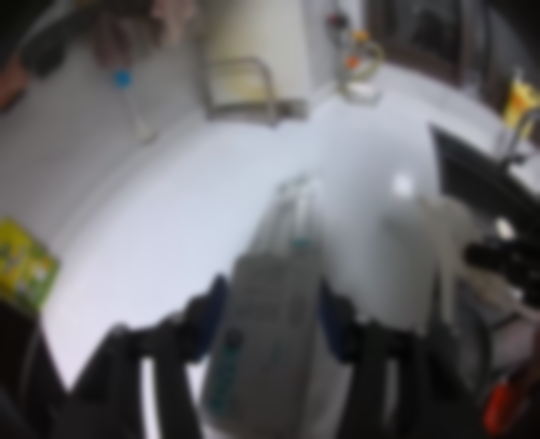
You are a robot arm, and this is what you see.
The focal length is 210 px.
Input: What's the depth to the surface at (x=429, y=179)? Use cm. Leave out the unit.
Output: 29.9
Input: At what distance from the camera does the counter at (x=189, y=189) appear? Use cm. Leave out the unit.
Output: 33.3
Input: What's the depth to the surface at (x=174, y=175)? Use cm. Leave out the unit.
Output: 36.7
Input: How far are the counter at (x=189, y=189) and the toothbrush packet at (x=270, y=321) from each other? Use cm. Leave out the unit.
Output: 29.6
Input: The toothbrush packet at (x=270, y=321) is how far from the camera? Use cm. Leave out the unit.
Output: 9.7
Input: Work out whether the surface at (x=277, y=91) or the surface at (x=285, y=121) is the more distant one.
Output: surface at (x=285, y=121)
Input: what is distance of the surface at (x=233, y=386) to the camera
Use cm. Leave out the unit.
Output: 7.3
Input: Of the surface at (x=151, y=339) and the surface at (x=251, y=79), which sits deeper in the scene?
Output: surface at (x=251, y=79)
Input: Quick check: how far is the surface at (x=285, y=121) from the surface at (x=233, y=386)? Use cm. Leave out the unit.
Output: 50.8
